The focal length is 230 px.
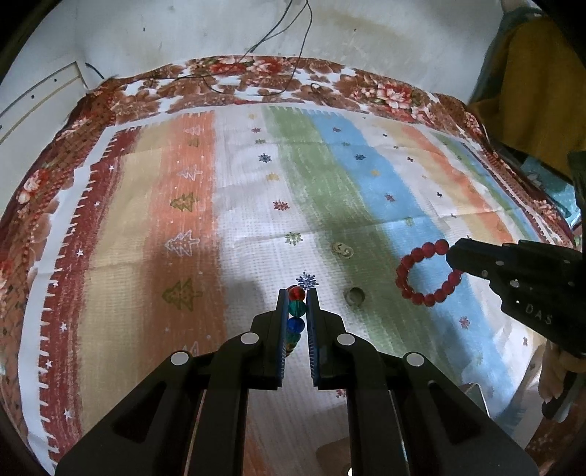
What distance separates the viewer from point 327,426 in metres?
0.148

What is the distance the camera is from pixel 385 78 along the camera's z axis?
2.440 ft

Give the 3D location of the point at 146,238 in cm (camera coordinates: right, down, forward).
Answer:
(-18.5, -0.4, 23.3)

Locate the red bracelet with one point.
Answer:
(425, 275)

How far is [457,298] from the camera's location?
25.2 centimetres

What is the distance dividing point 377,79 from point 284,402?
41.32 inches

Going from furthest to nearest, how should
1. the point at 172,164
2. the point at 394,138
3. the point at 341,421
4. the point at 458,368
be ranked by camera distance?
the point at 394,138 → the point at 172,164 → the point at 458,368 → the point at 341,421

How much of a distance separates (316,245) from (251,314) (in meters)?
0.114

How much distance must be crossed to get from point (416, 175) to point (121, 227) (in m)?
0.542

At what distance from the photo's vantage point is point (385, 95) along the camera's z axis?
0.716 m

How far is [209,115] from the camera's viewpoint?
1.434ft

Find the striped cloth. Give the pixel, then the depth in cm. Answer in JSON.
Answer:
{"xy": [147, 220], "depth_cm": 24.9}

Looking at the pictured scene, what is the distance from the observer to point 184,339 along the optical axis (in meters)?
0.176

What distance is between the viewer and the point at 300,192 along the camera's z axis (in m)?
0.324

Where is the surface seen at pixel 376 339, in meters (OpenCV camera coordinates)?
(0.084, 0.102, 0.210)

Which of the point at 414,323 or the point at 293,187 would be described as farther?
the point at 293,187

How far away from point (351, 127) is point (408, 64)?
0.774m

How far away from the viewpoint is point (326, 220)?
298 millimetres

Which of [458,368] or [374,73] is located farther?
[374,73]
